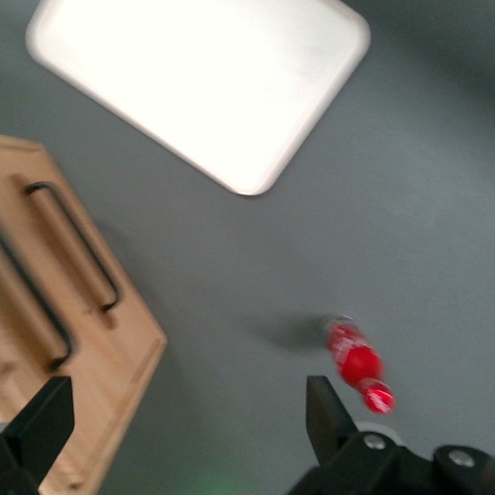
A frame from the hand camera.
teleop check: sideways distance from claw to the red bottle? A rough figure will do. right: 19cm
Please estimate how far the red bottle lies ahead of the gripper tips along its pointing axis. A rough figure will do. about 30cm
